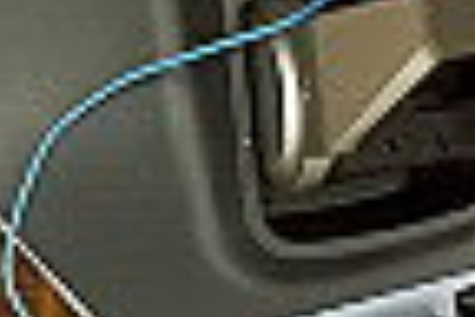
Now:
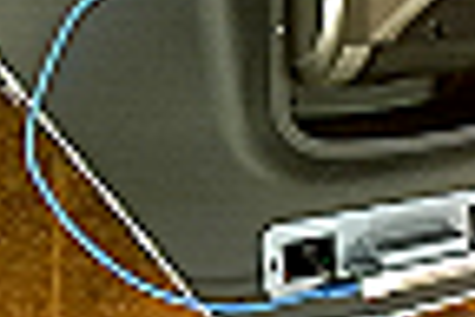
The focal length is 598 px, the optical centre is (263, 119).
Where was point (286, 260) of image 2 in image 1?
out of view
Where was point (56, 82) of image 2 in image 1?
[29, 211]
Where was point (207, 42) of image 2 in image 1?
[178, 157]
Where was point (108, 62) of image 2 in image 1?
[82, 184]
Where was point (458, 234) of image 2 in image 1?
out of view
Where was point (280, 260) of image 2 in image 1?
out of view
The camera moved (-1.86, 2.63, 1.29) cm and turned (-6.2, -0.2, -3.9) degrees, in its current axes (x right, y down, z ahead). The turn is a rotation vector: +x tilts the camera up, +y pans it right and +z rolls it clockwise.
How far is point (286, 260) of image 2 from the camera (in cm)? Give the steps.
Match in image 1: out of view, so can't triangulate
Estimated depth: about 41.1 cm
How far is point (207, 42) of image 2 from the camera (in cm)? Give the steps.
Match in image 1: (178, 157)
Lens distortion: small
With the camera's turn undone = (178, 157) rotated by (6.2, 0.2, 3.9) degrees = (180, 86)
Shift in y = 86 - 42 = 44 px
Pixels from centre = 86 - 119 = -33 px
Depth = (focal length * move down - pixels from centre * move ahead) / shift = (598 * 2.63 - (-33) * 1.29) / 44 = (1572.74 - (-42.57)) / 44 = 1615.31 / 44 = 36.7 cm
